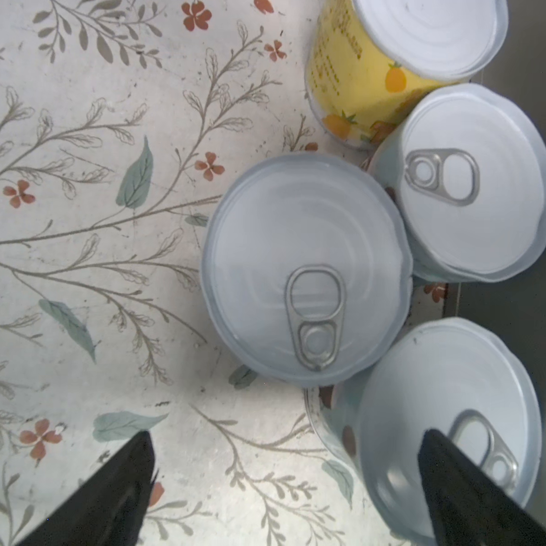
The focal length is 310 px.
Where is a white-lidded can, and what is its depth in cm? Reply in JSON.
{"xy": [463, 164], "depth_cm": 12.2}
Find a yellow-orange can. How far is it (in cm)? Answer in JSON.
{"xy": [391, 50], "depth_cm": 12.1}
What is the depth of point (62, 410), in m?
0.137
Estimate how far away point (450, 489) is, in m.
0.077
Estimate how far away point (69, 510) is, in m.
0.065
